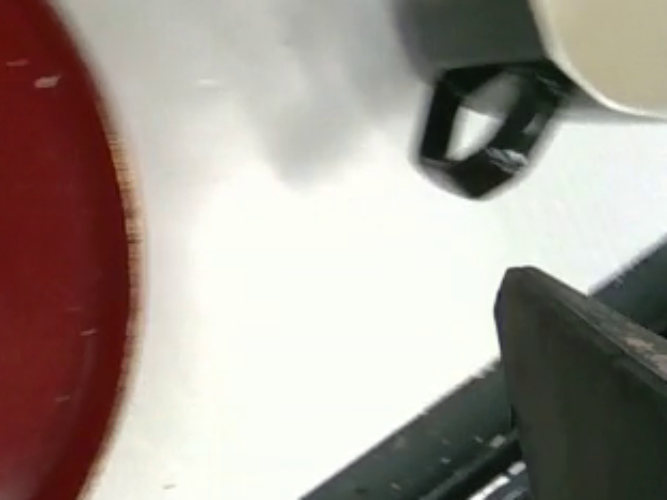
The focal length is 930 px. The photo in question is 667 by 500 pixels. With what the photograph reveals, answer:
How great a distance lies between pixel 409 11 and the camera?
1.149 feet

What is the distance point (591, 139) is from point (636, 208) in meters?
0.035

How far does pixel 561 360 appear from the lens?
12.4cm

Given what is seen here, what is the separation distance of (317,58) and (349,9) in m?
0.023

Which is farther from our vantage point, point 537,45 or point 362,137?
point 362,137

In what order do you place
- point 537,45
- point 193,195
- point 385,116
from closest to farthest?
point 537,45 → point 193,195 → point 385,116

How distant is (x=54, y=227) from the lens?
1.013 feet

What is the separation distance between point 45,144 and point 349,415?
0.497ft

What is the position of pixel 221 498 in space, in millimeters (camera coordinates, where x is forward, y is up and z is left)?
(343, -90, 42)

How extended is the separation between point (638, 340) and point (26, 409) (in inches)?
9.74

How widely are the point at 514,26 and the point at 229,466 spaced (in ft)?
0.611

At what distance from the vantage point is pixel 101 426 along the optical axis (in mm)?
306

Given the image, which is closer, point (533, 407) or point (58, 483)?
point (533, 407)

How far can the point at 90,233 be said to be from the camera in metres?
0.313

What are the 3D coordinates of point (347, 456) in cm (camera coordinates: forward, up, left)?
(35.9, -7.7, -0.4)

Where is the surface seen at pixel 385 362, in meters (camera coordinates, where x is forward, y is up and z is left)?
(0.361, -0.042, -0.019)

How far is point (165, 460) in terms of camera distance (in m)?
0.334

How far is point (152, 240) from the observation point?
12.79 inches

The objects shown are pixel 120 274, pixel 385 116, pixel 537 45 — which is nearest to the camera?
pixel 537 45

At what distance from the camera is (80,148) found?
308mm

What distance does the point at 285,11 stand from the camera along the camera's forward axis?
0.335 m

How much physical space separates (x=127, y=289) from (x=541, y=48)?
15.1 centimetres
